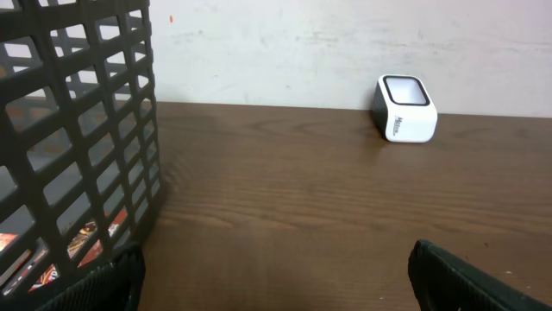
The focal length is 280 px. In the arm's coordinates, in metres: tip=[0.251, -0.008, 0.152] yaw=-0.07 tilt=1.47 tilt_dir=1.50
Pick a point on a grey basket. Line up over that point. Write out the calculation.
Grey basket: at (106, 162)
Spot straight below the gripper: below the picture
Gap right in the picture ≈ -0.117 m
Gap up in the picture ≈ 0.098 m
Picture right, in the arm's axes = (cos(yaw), sin(yaw)) = (cos(-0.07), sin(-0.07)) = (0.998, -0.070)
Picture up, in the arm's axes = (-sin(yaw), cos(yaw)) = (0.070, 0.998)
Move = gap right * picture right + gap up * picture up = -0.117 * (0.998, -0.070) + 0.098 * (0.070, 0.998) = (-0.110, 0.106) m
Target = tip + move = (0.251, -0.008) + (-0.110, 0.106) = (0.141, 0.098) m
Length of the move = sqrt((-0.110)^2 + 0.106^2) = 0.153 m
Lined up already (within 0.02 m)? 0.153 >= 0.02, so no
